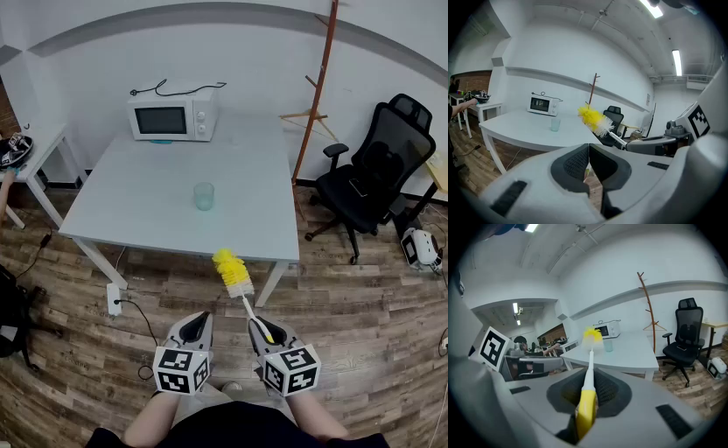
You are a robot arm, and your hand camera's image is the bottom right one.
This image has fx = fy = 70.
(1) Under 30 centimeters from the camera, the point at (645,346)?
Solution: No
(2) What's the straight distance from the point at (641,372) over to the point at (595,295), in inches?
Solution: 57.6 inches
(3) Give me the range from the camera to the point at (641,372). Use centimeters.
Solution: 27.6 centimeters
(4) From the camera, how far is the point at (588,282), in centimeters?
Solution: 128.3 centimeters
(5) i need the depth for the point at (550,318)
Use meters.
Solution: 2.805 meters
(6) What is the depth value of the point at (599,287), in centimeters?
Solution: 118.5 centimeters
